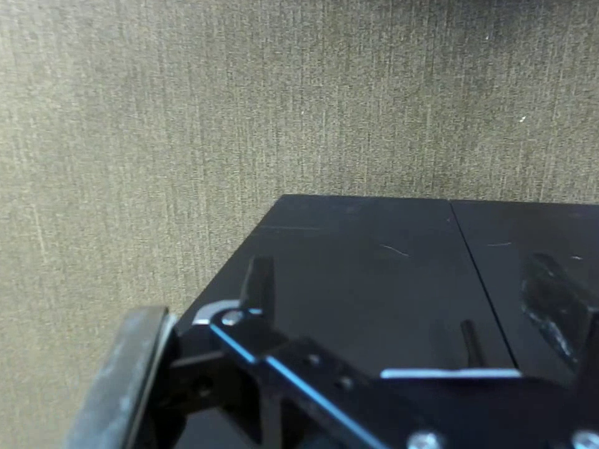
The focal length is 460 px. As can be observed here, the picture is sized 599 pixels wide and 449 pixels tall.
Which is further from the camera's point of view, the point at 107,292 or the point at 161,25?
the point at 107,292

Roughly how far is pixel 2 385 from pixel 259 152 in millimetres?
1096

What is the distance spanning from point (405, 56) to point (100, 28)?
0.649 meters

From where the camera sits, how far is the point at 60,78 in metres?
1.057

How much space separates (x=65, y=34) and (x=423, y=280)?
93.2 cm

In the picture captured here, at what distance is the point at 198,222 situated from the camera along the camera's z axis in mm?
1104

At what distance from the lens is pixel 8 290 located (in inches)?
50.76

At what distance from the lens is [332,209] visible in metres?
0.902

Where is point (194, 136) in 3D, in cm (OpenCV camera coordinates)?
(-23.2, -19.7, 103.5)

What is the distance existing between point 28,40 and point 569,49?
1122 mm

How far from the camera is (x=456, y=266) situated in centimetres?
63.5

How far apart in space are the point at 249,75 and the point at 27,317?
930mm

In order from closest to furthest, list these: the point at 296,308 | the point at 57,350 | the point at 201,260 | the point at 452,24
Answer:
1. the point at 296,308
2. the point at 452,24
3. the point at 201,260
4. the point at 57,350

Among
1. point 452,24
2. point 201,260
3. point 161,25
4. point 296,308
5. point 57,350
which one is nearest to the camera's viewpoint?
point 296,308

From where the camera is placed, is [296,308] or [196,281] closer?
[296,308]

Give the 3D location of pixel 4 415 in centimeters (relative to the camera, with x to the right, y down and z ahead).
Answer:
(-91.0, 59.1, 145.8)

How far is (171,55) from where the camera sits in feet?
3.242

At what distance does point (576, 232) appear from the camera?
74.6 cm

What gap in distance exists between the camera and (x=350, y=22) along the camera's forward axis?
0.894 m

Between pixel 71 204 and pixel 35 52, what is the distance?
352 millimetres

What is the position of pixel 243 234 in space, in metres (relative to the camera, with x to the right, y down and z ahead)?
(-0.133, 0.023, 1.090)

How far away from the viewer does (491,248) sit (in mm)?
688

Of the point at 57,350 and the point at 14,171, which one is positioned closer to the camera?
the point at 14,171
